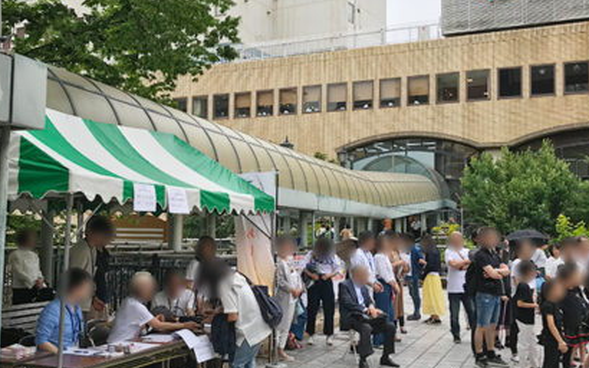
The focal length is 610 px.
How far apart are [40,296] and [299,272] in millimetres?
4270

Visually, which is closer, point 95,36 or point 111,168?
point 111,168

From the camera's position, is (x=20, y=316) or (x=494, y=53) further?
(x=494, y=53)

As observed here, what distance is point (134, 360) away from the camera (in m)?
5.80

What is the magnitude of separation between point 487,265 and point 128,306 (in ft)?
17.9

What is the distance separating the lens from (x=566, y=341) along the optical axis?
8.02m

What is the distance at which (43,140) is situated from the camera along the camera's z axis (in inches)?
230

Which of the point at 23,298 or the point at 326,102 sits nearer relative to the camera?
the point at 23,298

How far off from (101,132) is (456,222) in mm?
32364

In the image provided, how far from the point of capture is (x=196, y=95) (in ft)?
153

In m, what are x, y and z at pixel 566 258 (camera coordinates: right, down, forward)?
(4.40, 1.21, 10.03)

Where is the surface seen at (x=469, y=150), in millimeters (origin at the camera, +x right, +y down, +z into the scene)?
(11380, -2182, 40439)

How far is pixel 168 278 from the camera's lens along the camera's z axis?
303 inches

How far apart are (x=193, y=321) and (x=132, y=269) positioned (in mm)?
5555

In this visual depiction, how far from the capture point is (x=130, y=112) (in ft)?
38.2

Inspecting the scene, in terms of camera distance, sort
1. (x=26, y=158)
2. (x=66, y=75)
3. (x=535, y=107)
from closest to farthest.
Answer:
(x=26, y=158) → (x=66, y=75) → (x=535, y=107)

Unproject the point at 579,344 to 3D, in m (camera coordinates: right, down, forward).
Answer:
(3.73, 2.10, 8.08)

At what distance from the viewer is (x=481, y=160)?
3305 centimetres

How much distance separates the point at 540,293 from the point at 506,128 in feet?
107

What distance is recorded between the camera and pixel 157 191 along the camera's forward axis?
637cm

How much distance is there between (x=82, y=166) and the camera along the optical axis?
5675 millimetres

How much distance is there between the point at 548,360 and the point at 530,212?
21819mm

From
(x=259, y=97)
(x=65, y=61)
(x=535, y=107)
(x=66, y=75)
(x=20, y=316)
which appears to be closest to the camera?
(x=20, y=316)
